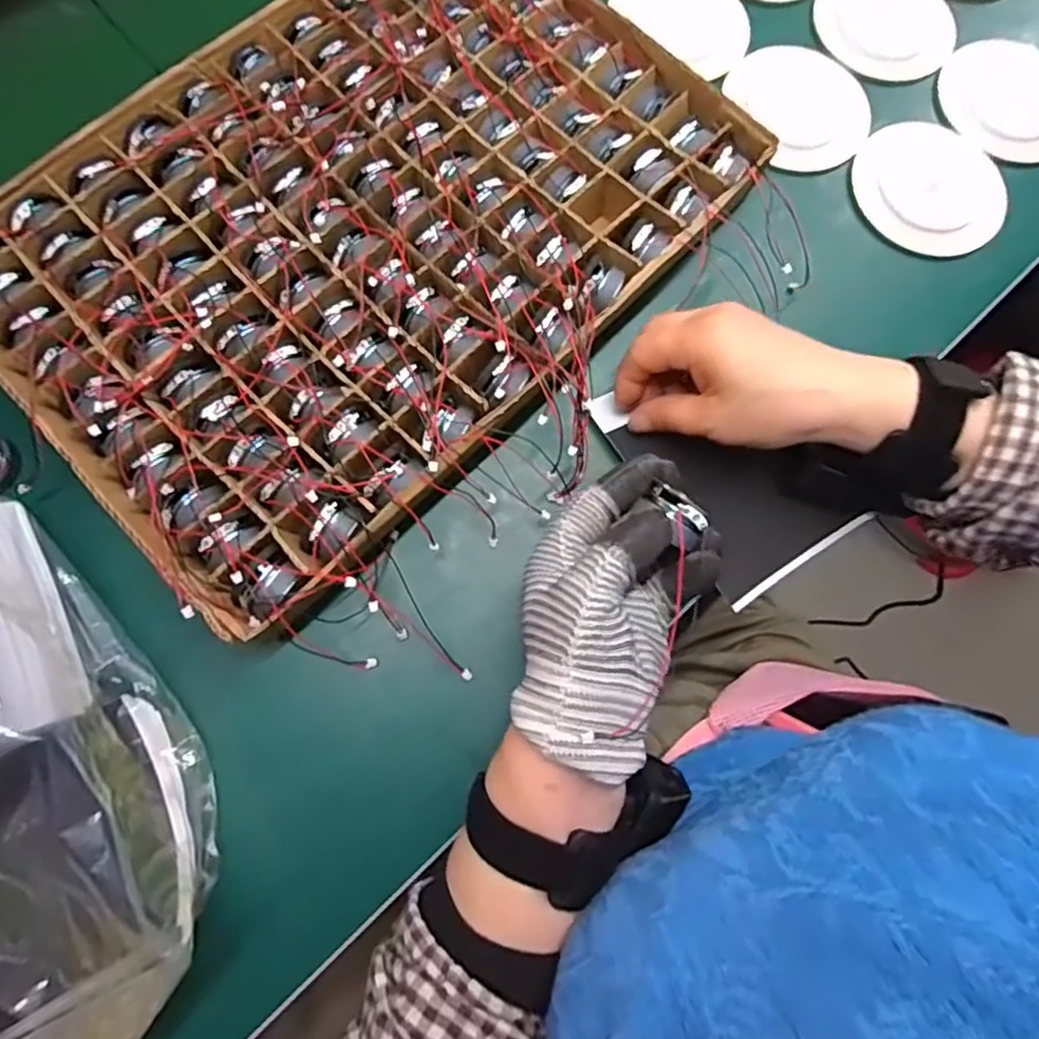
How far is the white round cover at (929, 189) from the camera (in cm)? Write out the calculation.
Edge pixels: (851, 189), (1007, 189)
Real size ~ 10.5 cm
Size in pixels = 1007 - 851 = 156 px
Focal length ~ 650 px
Depth = focal length * real size / size in pixels = 650 * 10.5 / 156 = 43.8 cm
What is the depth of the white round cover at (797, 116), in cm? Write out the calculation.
Edge pixels: (764, 47), (843, 165)
Real size ~ 10.0 cm
Size in pixels = sqrt((843 - 764)**2 + (165 - 47)**2) = 142 px
Depth = focal length * real size / size in pixels = 650 * 10.0 / 142 = 45.8 cm
